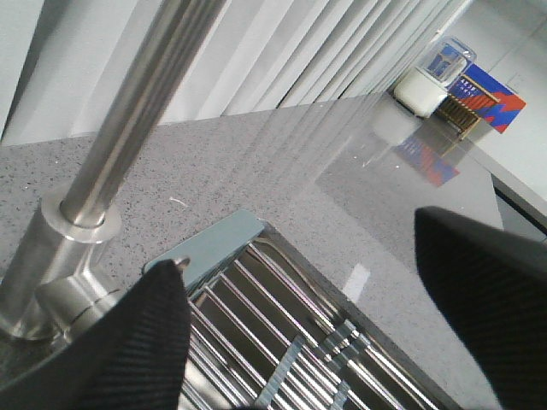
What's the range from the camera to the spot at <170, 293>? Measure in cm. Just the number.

10.3

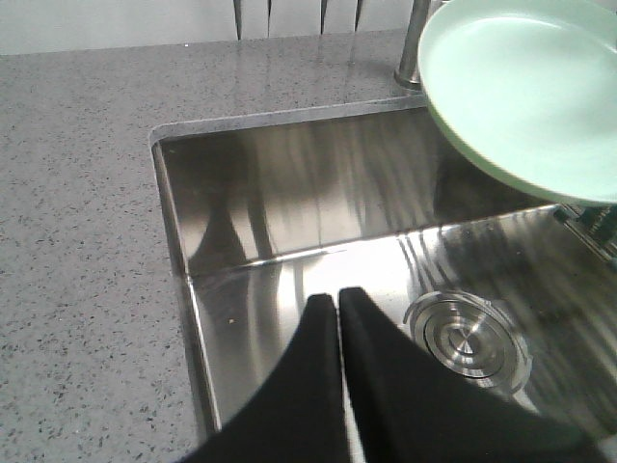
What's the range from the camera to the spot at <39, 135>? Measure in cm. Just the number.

38.3

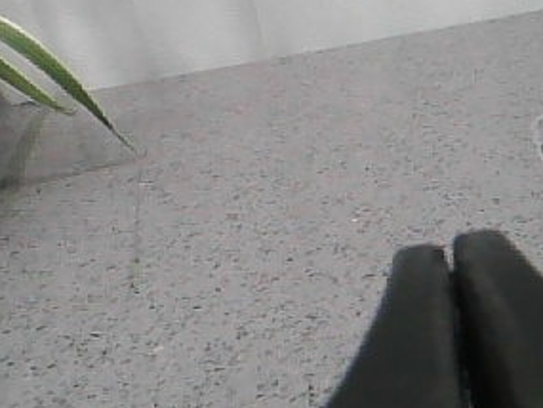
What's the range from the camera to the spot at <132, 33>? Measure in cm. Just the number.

60.4

